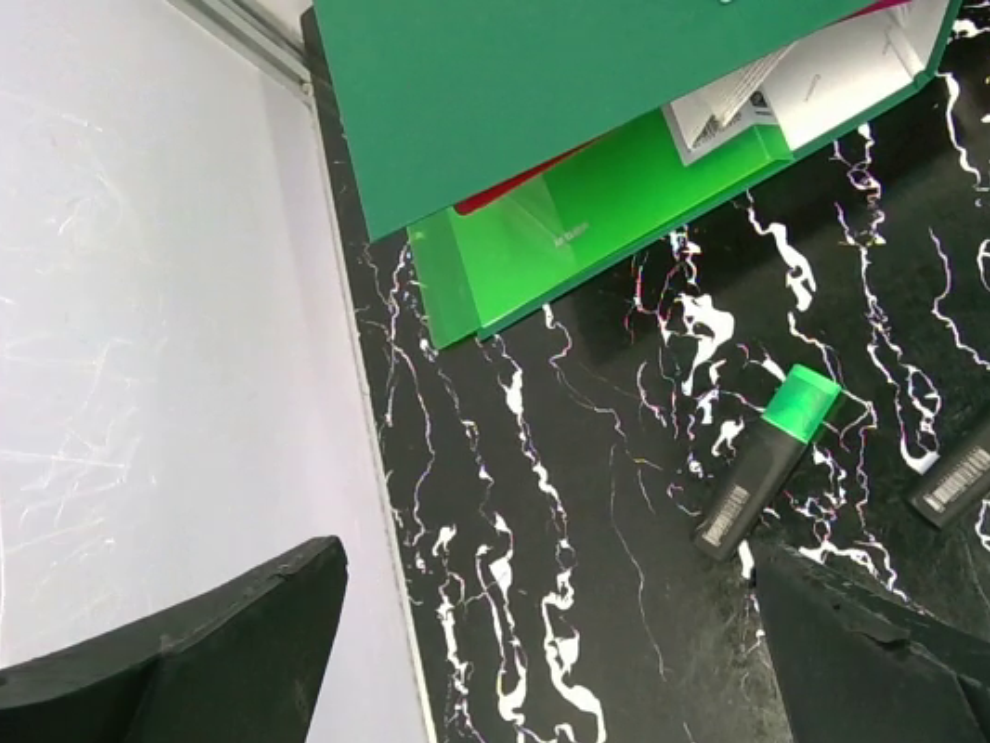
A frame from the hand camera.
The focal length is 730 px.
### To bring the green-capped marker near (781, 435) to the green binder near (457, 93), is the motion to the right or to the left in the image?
left

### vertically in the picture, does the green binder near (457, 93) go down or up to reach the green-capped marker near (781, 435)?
down

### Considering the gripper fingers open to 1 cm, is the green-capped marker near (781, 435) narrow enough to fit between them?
No

